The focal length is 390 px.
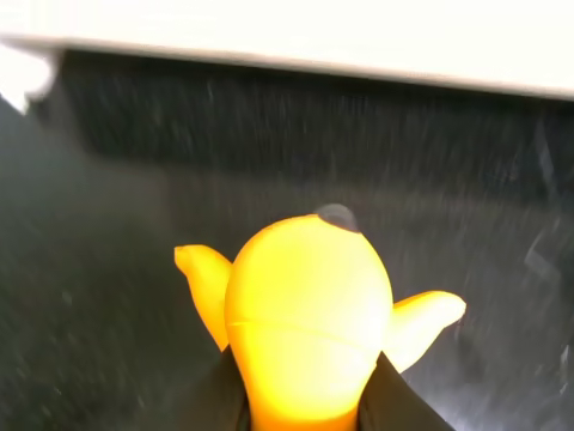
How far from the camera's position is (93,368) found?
0.767 feet

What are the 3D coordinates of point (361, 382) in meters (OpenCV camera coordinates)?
(0.014, 0.031, 0.071)

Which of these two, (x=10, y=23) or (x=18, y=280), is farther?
(x=18, y=280)

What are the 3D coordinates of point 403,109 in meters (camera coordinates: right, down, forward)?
(0.090, -0.082, 0.300)

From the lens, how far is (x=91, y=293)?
25.0 centimetres

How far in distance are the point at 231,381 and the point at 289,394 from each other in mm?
11

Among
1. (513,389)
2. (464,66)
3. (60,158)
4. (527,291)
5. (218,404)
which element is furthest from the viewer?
(60,158)

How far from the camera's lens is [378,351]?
0.243 ft

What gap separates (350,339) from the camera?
7.0 cm

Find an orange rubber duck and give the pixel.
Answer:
(305, 311)

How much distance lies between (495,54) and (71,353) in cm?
29.6

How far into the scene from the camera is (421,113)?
0.981 feet

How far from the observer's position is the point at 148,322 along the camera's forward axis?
243 millimetres

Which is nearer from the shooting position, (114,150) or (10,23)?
(10,23)

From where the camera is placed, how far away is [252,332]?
7.1 cm

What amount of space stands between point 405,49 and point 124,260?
214 millimetres

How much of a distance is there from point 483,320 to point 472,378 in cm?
3.6

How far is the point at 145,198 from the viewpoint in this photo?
0.901 ft
